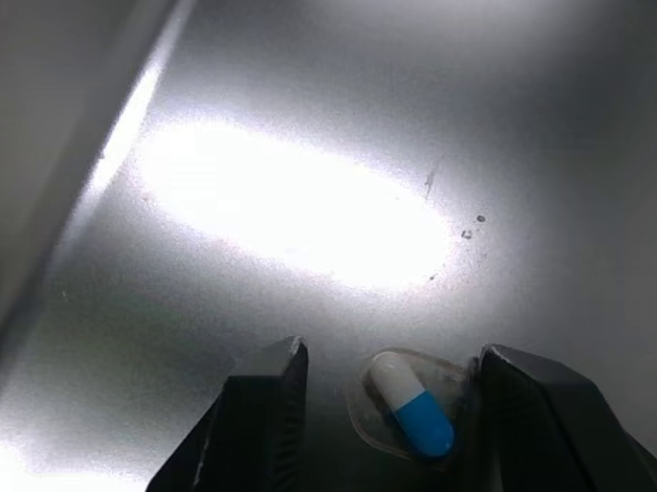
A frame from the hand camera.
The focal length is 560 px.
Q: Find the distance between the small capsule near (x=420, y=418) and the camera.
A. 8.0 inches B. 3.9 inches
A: B
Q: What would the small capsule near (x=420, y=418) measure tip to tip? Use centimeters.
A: 2.1 centimeters
